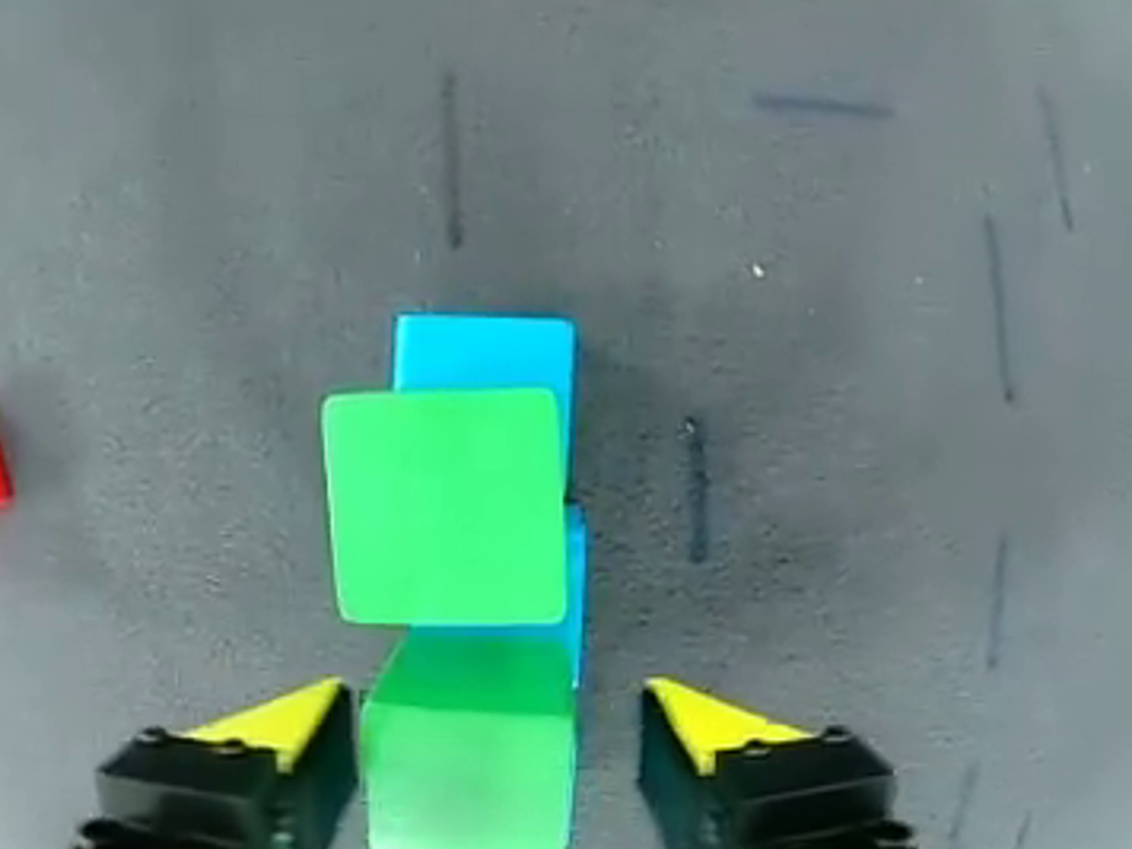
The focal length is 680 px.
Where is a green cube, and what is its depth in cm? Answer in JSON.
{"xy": [446, 478], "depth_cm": 8.1}
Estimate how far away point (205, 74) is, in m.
0.135
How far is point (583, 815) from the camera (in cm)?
14.6
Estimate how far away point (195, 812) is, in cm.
6.4
